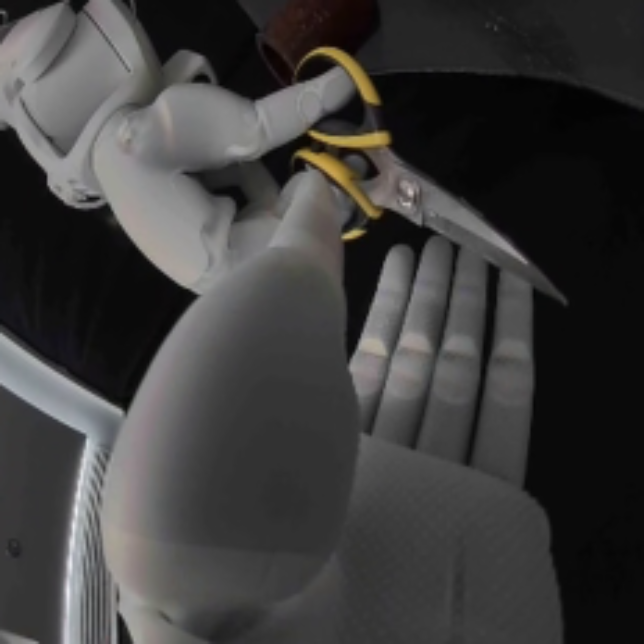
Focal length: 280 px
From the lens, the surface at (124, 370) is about 1308 millimeters away.
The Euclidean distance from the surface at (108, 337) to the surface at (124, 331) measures 107 millimeters.
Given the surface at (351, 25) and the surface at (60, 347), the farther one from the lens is the surface at (60, 347).
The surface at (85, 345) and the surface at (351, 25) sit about 1632 millimeters from each other.
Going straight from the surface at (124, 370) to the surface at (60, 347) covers 389 millimeters.
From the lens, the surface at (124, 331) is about 1200 millimeters away.
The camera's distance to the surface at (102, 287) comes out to 1051 millimeters.
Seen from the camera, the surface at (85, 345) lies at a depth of 1155 millimeters.
